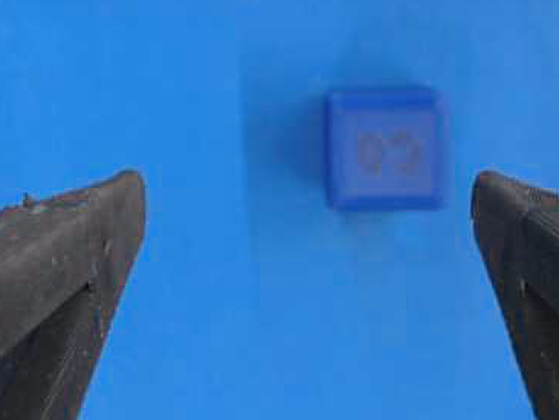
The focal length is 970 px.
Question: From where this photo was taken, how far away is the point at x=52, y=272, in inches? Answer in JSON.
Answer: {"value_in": 4.9}

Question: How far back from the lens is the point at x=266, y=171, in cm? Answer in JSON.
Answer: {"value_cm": 37.7}

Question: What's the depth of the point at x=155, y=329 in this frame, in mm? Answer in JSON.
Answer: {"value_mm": 388}

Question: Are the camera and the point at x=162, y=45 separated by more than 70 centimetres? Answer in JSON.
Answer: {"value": false}

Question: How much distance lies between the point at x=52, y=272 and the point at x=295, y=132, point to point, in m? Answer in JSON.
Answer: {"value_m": 0.255}

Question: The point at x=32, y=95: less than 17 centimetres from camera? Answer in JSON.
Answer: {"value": false}

